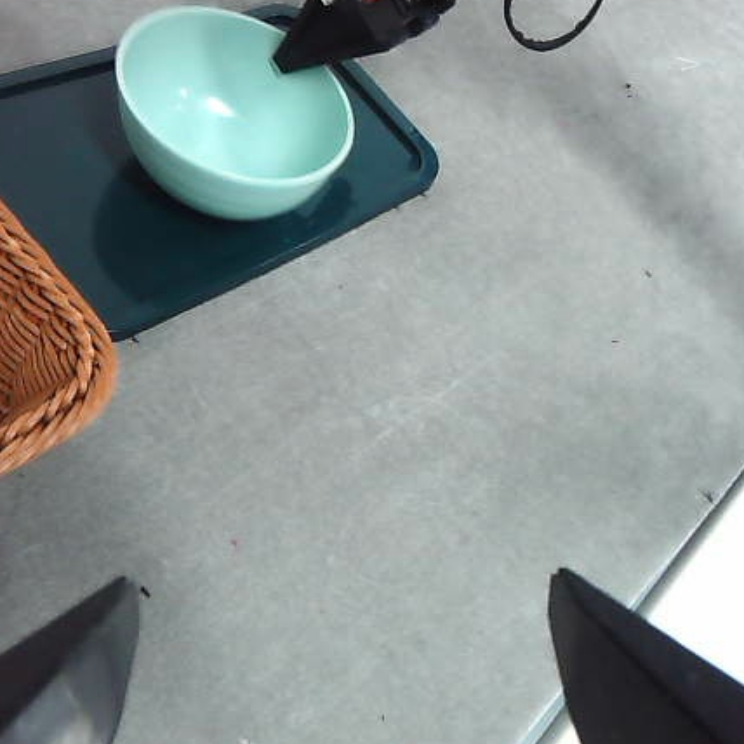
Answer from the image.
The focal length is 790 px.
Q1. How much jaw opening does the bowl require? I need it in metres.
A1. 0.120m

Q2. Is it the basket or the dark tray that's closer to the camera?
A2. The basket

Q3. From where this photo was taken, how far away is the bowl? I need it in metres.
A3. 0.459m

